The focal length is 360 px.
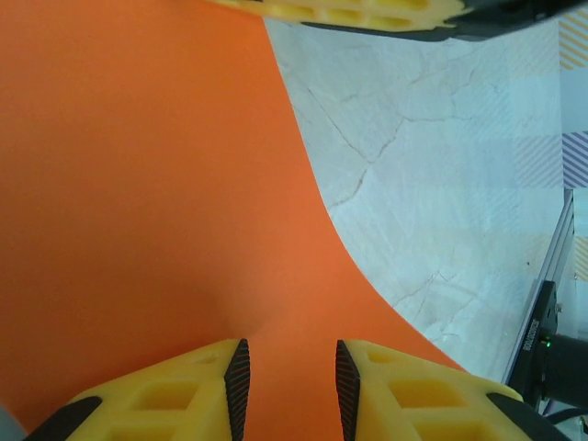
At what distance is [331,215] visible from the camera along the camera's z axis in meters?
0.13

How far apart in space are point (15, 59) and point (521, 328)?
0.41m

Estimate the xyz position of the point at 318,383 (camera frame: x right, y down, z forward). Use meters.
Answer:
(0.010, 0.054, 0.119)

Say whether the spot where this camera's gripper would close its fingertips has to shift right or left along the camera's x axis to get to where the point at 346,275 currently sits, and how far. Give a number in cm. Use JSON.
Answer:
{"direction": "right", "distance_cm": 2.0}

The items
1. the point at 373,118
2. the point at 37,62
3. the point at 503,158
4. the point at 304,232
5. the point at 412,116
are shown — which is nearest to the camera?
the point at 37,62

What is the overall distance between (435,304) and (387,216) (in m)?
0.07

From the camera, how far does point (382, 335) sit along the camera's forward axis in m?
0.15

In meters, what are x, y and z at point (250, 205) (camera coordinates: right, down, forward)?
(-0.011, -0.005, 0.099)

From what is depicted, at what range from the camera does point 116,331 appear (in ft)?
0.24

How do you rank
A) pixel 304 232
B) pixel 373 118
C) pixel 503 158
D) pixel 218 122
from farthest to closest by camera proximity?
1. pixel 503 158
2. pixel 373 118
3. pixel 304 232
4. pixel 218 122

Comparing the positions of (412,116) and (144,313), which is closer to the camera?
(144,313)

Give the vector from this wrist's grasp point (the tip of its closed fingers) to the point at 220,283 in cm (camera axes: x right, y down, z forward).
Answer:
(-1.8, -1.9, 0.0)

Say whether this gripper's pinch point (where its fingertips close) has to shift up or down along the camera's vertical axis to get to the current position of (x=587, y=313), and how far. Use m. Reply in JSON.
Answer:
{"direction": "down", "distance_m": 0.124}

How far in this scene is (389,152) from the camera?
0.15m

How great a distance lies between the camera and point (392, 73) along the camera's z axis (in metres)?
0.15

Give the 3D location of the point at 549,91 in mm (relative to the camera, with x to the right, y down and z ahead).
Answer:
(287, -143, 392)

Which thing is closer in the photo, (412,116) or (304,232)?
(304,232)

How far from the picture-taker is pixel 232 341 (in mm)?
87

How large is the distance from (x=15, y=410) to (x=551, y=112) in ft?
1.68

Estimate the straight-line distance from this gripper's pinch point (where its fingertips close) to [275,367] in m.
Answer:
0.02

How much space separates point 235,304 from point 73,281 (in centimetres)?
4.0

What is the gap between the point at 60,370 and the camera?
68 millimetres

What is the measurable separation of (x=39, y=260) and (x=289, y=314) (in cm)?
6.8

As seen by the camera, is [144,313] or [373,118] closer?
[144,313]

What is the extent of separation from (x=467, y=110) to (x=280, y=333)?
18.5cm

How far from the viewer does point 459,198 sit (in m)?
0.21

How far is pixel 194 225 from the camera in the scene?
0.09m
